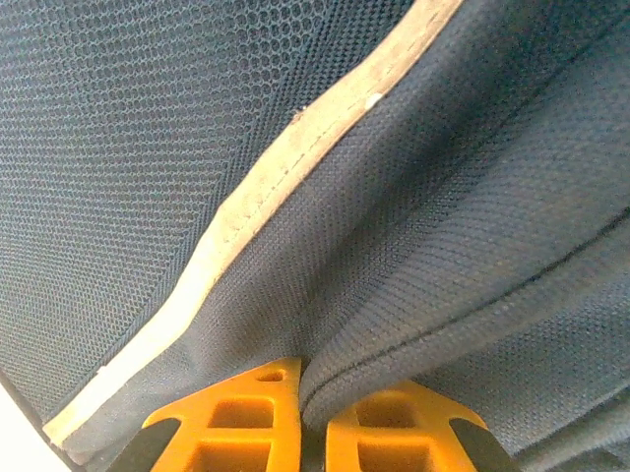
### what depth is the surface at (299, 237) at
Roughly 0.08 m.

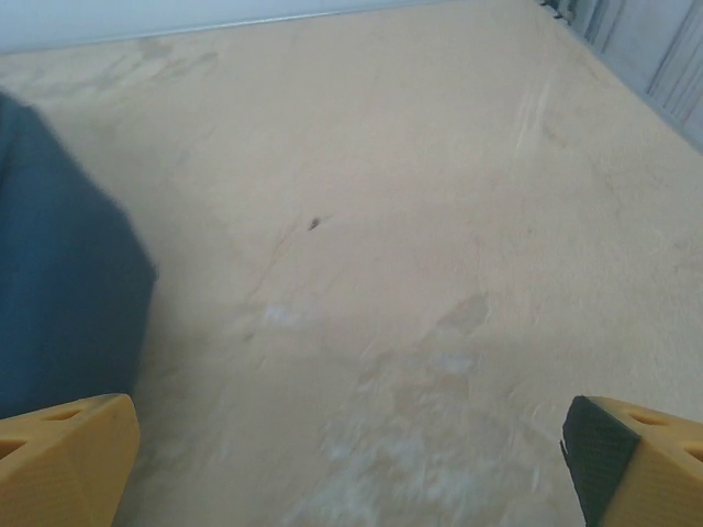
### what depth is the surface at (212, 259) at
Roughly 0.21 m.

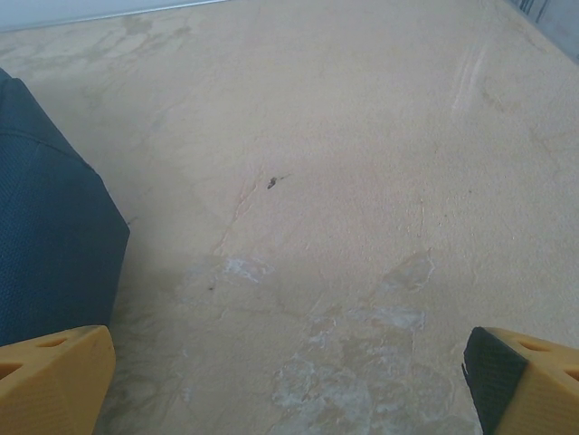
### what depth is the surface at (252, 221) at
Roughly 0.19 m.

